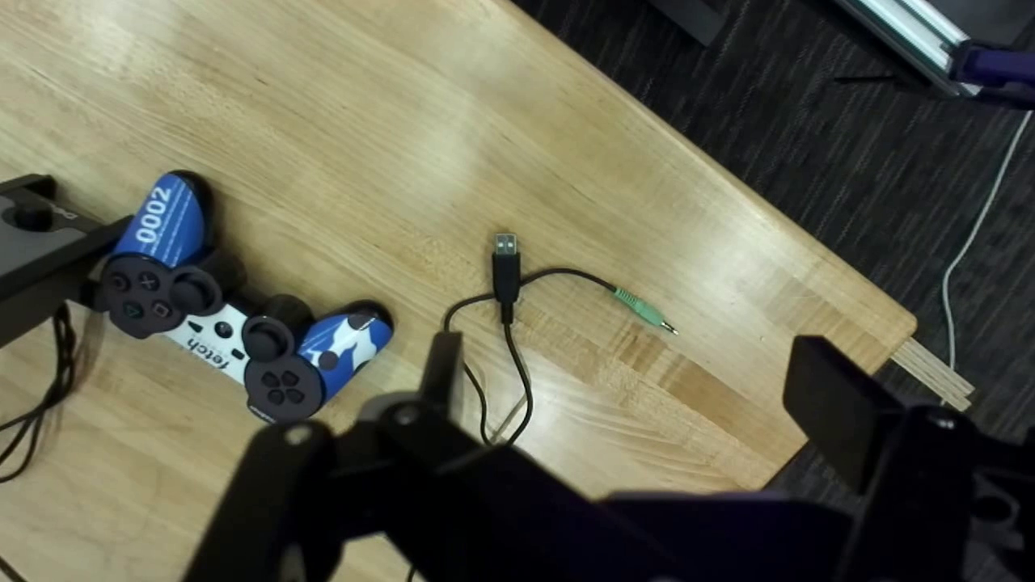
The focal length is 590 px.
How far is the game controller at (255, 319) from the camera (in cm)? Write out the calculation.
Real span ≈ 14.0 cm
Edge pixels: (127, 230), (345, 383)
Span in the image = √((345 - 127)² + (383 - 230)²) = 266 px
Depth = focal length · real span / span in the image = 590 · 14.0 / 266 = 31.1 cm
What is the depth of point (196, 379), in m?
0.386
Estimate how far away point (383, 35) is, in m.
0.322
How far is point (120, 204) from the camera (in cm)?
35.0
